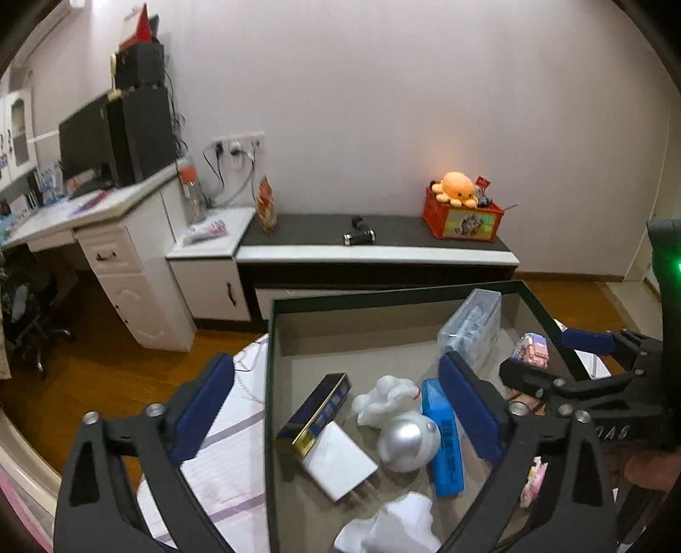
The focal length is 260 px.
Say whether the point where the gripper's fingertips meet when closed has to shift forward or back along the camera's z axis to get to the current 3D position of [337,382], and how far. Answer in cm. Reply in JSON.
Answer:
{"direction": "forward", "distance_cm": 6.3}

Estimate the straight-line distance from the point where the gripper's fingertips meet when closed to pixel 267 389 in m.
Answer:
0.064

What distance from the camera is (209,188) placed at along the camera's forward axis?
3.544ft

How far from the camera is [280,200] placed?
3.781 feet

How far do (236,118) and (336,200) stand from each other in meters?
0.594

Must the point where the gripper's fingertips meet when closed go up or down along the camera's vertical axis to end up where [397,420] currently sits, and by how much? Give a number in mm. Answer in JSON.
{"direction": "down", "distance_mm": 58}

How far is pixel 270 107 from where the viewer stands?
89.0cm

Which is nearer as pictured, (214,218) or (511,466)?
(511,466)

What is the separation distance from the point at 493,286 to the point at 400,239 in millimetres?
799

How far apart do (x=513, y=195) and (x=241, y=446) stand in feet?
5.046

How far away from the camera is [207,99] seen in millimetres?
829

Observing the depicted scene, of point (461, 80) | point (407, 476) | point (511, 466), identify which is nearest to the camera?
point (511, 466)

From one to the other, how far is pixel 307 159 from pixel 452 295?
38.79 inches

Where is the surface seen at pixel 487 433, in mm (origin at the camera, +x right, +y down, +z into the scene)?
(49, 49, 63)

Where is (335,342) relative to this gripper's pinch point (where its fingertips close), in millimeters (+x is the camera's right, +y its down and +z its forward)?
(1, 25, 118)

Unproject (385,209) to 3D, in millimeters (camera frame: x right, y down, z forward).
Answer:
(246, -335, 1196)

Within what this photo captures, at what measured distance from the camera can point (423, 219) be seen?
1.186 m

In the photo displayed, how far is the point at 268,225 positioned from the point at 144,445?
105.6cm

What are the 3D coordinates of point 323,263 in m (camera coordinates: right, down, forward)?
(-0.038, -0.058, 0.938)

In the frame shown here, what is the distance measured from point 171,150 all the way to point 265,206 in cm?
51.7

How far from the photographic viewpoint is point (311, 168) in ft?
3.498

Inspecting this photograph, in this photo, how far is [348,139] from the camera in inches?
39.03

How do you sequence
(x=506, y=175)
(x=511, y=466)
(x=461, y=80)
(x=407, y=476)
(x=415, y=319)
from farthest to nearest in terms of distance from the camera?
(x=506, y=175), (x=461, y=80), (x=415, y=319), (x=407, y=476), (x=511, y=466)

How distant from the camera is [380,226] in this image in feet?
3.635

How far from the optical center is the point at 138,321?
2.930 feet

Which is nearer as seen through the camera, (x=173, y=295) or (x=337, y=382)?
(x=337, y=382)

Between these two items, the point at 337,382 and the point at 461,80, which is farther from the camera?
the point at 461,80
